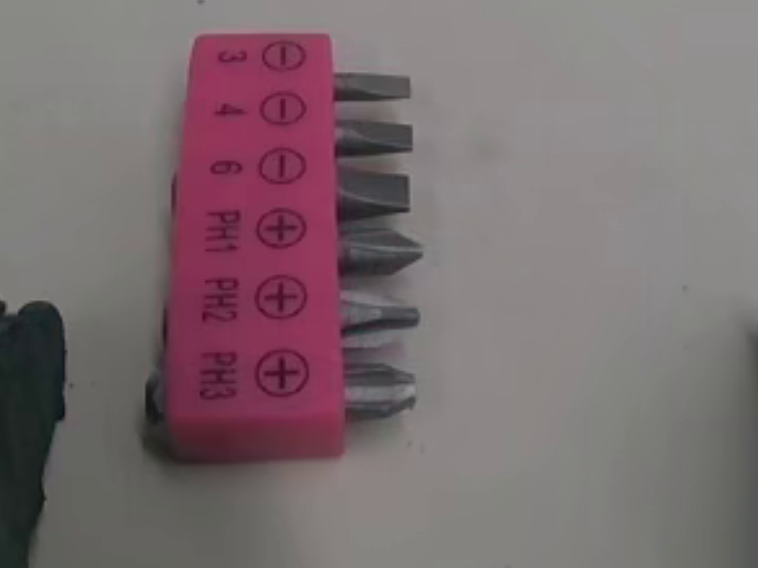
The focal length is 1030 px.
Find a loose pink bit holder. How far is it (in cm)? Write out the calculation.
Pixel: (258, 250)
Opposite edges: (173, 245), (420, 254)
Apparent span = sqrt((420 - 173)^2 + (254 - 245)^2) = 247 px
True span: about 2.4 cm
Distance from the camera = focal length * true span / apparent span = 1030 * 2.4 / 247 = 10.0 cm
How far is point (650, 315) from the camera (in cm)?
10.1
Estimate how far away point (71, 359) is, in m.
0.097
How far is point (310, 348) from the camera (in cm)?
9.0
